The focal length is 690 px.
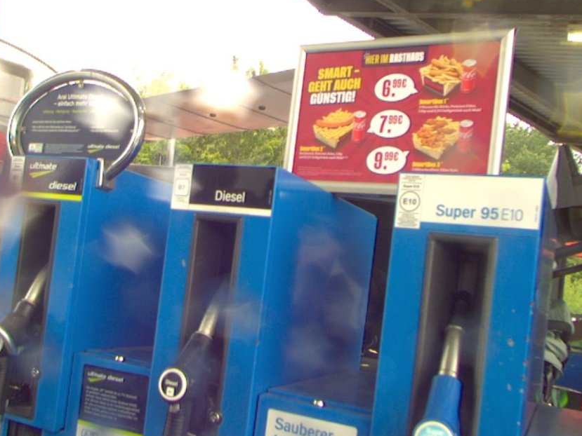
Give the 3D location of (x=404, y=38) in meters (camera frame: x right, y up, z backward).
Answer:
(0.21, 0.34, -1.43)

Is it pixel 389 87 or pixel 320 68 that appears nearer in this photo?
pixel 320 68

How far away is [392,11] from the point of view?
4.71 feet

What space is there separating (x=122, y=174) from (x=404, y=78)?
0.56 metres

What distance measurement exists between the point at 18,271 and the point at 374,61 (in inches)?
43.7

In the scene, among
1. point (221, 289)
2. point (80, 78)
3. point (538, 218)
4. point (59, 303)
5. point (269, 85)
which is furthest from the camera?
point (59, 303)

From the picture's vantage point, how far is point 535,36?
1328 mm

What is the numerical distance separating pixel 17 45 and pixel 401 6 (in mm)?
1074

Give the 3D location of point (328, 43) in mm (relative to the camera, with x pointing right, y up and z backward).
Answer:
(64, 310, -1328)

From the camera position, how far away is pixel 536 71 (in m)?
1.36

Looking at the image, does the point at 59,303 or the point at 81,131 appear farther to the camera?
the point at 59,303

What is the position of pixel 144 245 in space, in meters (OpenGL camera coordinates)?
(-0.31, -0.06, -1.43)

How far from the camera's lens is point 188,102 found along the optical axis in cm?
1399

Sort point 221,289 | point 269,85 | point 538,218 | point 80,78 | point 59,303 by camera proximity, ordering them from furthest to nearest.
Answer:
point 59,303 → point 221,289 → point 538,218 → point 80,78 → point 269,85

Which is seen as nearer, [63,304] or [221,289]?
[221,289]

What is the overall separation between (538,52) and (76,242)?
3.06 feet

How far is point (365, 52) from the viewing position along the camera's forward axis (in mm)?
1309

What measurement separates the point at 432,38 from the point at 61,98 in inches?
28.1

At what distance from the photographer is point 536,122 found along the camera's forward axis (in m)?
1.19

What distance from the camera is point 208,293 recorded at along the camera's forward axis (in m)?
1.84

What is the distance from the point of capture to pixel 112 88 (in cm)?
141

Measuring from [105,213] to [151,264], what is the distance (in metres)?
0.20

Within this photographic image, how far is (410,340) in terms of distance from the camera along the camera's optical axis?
2.29 metres
